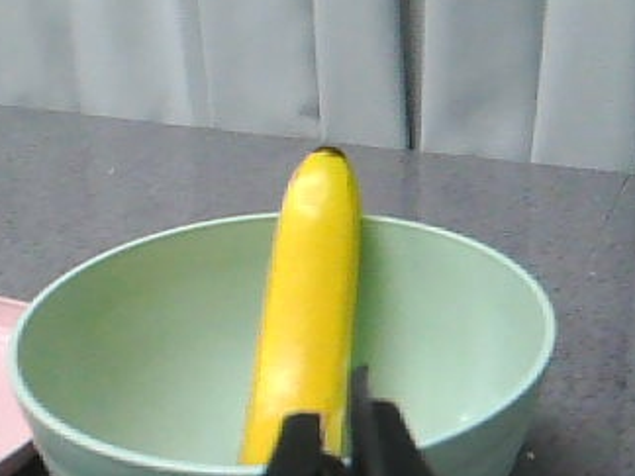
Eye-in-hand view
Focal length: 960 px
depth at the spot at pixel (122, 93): 95.5 cm
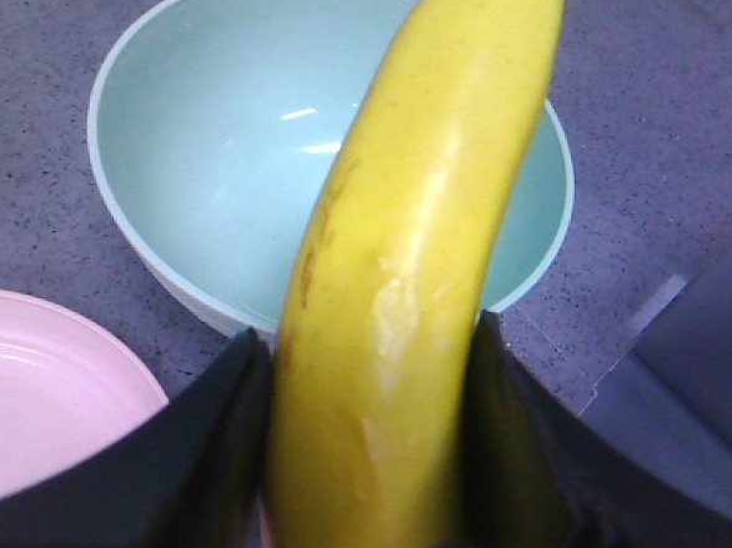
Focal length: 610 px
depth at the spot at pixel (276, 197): 32.6 cm
